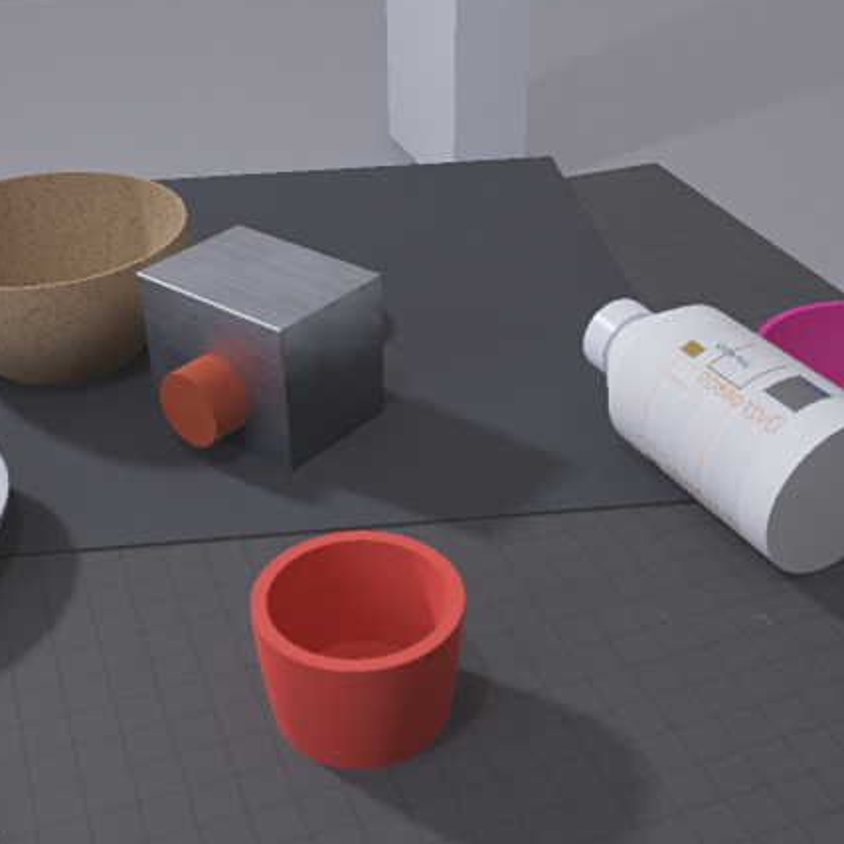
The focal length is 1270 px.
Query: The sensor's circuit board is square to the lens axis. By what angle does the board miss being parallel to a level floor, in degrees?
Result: Approximately 57 degrees.
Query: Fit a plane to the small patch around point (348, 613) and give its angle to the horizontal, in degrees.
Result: Approximately 83 degrees.
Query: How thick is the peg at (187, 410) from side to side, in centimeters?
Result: Approximately 3.1 centimeters.
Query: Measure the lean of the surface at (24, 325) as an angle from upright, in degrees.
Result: Approximately 9 degrees.
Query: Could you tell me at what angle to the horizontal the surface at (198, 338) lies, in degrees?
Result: Approximately 90 degrees.
